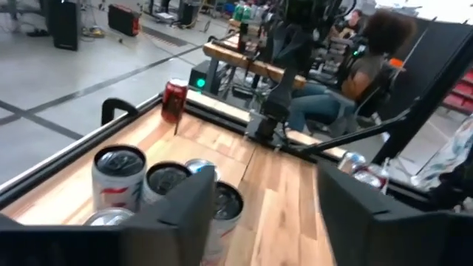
Q1. How long is the red can located at [174, 96] in reality? In cm, please. Just the number.
A1. 13.3

Q2. Estimate the distance from the camera to the tall can located at [119, 167]. In cm, please. Just the number.
A2. 25.7

Q3. Tell me the width of the red can located at [174, 96] in the real world. In cm, please. Just the number.
A3. 6.5

Q4. How far away does the white can located at [166, 174] sit from the point where this was shot? In cm, please. Just the number.
A4. 27.0

Q5. Roughly how far is the tall can located at [119, 167] from the white can located at [166, 174] in the actual scene? In cm, please. Just the number.
A5. 5.0

